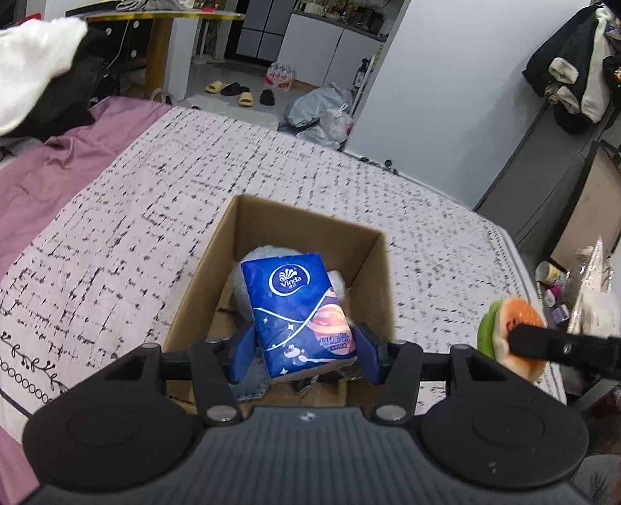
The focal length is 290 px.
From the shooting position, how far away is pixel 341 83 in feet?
7.445

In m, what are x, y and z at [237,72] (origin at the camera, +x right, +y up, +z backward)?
(-0.668, 1.811, -2.314)

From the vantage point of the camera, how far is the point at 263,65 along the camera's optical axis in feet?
8.669

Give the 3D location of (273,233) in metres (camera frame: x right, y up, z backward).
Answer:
(-0.034, 0.026, -0.295)

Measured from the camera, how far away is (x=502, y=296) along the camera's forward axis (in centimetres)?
47.0

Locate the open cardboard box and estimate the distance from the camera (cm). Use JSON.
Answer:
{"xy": [382, 280], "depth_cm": 24.8}

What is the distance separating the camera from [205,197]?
0.400 metres

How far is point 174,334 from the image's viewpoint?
0.540 ft

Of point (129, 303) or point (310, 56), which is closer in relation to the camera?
point (129, 303)

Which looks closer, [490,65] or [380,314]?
[380,314]

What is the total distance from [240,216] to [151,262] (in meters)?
0.116

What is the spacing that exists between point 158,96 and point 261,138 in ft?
1.968

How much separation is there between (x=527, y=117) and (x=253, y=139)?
1548mm

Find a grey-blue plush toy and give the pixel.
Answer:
(255, 254)

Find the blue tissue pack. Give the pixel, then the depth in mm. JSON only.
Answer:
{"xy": [299, 311], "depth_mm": 148}

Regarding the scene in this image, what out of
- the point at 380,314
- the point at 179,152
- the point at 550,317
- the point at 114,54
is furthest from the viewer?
the point at 114,54

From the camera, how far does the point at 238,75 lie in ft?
7.374

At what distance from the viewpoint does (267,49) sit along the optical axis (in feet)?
8.243

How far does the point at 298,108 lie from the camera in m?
1.587

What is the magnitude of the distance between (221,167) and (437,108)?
4.297 ft
